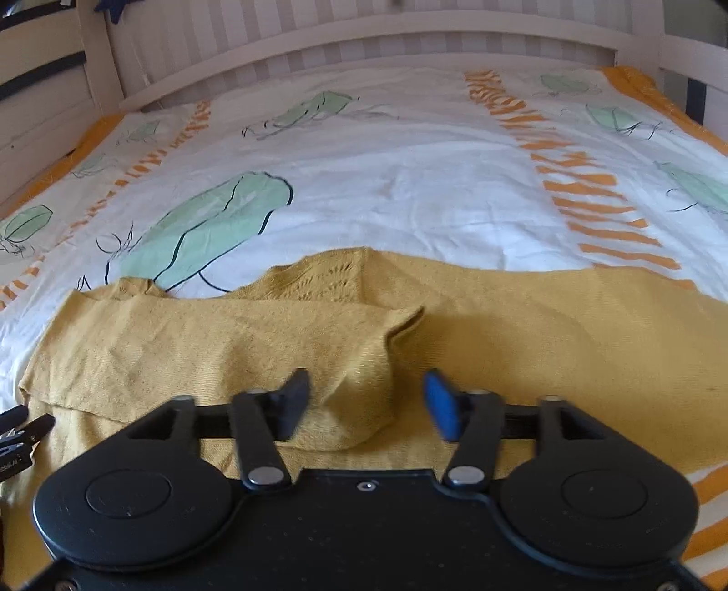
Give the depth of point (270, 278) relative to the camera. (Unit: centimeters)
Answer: It's 23.4 centimeters away.
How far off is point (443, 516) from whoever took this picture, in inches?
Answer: About 1.9 inches.
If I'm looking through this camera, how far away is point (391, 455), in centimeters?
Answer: Its depth is about 13.3 centimeters.
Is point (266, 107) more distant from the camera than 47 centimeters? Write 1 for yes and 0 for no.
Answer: 1
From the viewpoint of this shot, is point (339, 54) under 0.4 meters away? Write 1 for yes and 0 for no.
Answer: 0
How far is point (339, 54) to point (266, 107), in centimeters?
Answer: ~29.1 centimeters
